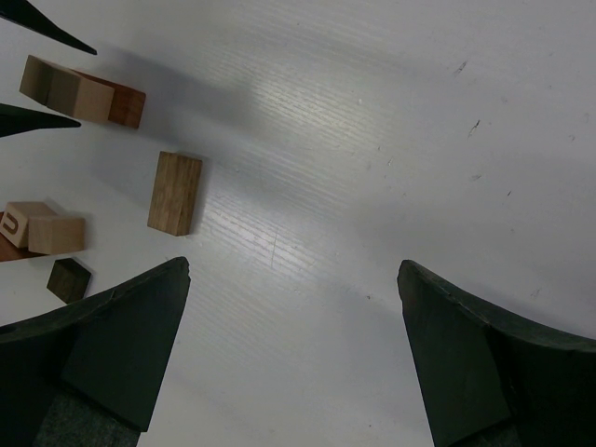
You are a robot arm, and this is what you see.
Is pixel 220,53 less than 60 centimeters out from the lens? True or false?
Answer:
True.
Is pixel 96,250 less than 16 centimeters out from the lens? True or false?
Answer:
False.
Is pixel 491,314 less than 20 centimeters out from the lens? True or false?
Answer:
True.
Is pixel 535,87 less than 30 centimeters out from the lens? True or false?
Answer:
True.
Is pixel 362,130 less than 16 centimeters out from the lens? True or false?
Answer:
False.
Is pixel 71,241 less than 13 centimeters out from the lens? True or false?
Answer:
False.
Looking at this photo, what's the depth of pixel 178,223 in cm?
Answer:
Depth: 27.3 centimeters.
